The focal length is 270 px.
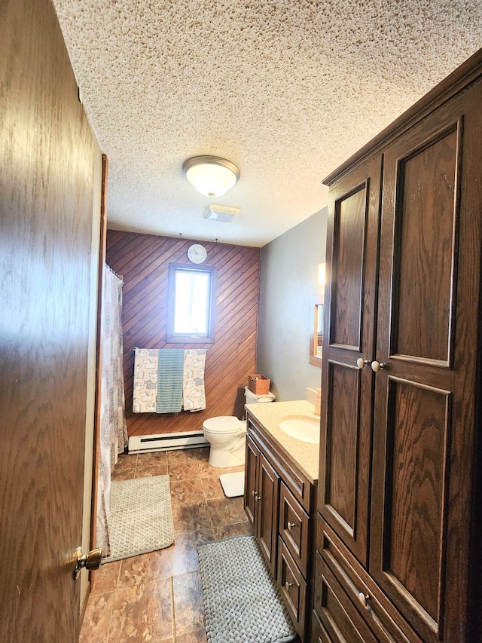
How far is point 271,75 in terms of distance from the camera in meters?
1.01

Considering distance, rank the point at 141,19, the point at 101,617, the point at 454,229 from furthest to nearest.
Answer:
the point at 101,617 > the point at 141,19 > the point at 454,229

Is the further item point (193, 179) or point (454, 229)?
point (193, 179)

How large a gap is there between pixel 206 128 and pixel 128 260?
2086 millimetres

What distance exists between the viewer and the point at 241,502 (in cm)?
230

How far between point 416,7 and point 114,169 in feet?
5.41

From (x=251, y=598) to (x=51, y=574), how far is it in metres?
1.49

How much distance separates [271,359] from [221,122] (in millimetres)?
2362

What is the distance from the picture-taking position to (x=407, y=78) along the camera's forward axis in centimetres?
101

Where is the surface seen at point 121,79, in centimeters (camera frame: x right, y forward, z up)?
(-47, 106, 95)

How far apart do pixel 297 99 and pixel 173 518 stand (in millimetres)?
2718

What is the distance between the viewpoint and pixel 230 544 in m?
1.85

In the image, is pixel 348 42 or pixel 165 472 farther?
pixel 165 472

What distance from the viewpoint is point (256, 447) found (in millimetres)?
1819

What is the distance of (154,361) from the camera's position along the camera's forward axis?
3.08 m

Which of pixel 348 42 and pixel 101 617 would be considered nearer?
pixel 348 42

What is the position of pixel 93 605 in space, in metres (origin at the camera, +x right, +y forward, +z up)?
(-0.80, 1.46, -1.53)

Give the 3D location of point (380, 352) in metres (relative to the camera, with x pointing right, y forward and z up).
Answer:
(0.43, 0.84, -0.10)

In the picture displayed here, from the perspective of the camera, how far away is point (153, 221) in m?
2.71

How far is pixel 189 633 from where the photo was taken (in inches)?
52.6

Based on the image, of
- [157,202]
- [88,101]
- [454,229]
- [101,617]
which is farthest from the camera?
[157,202]

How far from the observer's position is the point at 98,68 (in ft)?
3.34

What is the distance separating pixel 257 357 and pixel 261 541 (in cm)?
202
